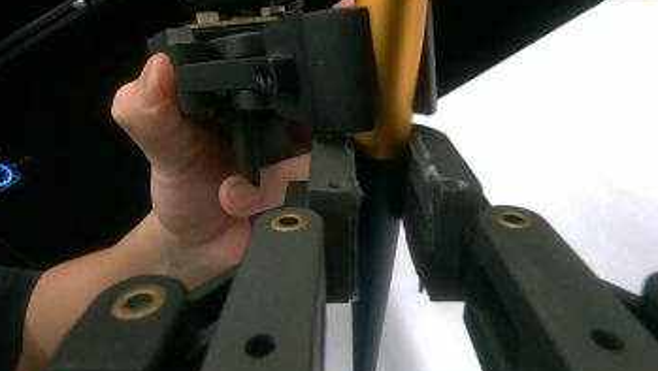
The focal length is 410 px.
The surface at (504,80) sits 0.452 m from the camera.
As far as I can tell, the surface at (19,25) is 0.816 m from the camera.
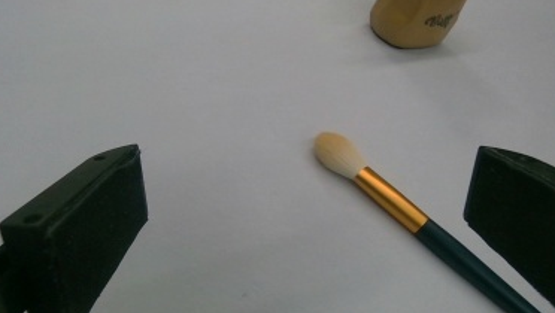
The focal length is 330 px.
The surface at (460,191) sits 0.219 m from the camera.
As far as I can tell, the surface at (123,272) is 0.156 m from the camera.
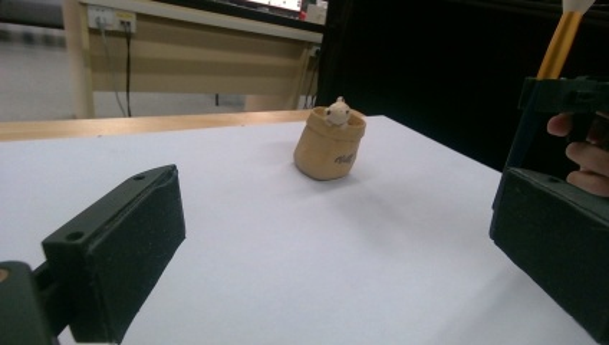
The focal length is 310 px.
The surface at (382,102) sits 1.485 m from the camera.
As far as I can tell, the surface at (542,233) is 0.075 m from the camera.
